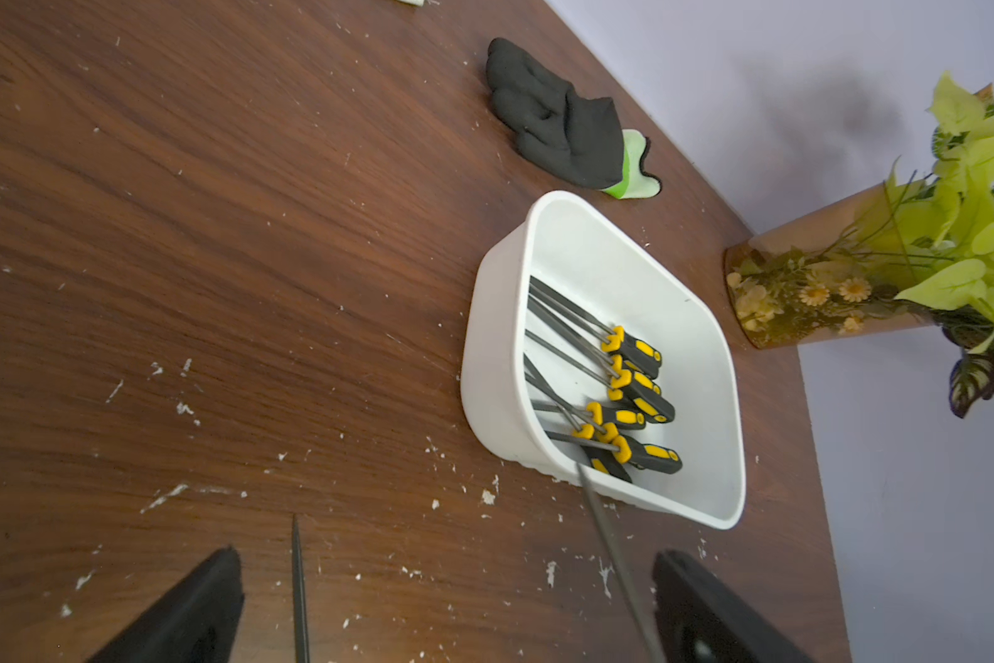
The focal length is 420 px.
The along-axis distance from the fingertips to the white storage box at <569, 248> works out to 234 mm.
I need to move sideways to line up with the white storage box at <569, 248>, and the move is 93 mm to the right.
